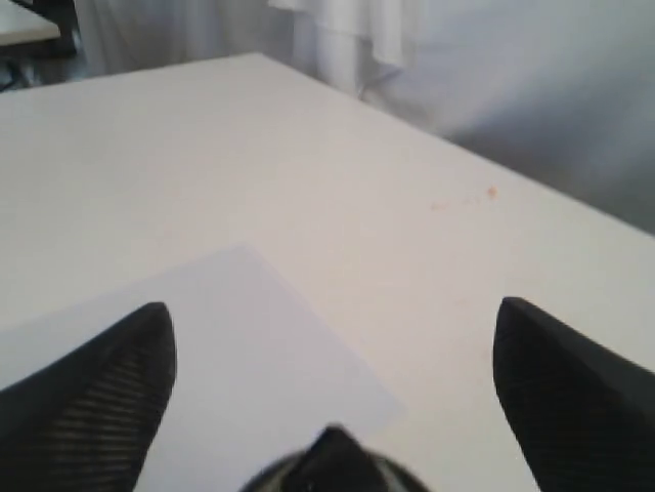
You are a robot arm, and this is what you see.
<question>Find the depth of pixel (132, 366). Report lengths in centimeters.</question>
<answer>About 9.9 centimeters from the camera.</answer>
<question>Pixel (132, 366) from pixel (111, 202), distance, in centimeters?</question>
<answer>My estimate is 44.9 centimeters.</answer>
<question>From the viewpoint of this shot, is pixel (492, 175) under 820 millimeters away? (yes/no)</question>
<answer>yes</answer>
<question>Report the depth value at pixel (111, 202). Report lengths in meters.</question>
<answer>Pixel (111, 202) sits about 0.508 meters away.</answer>
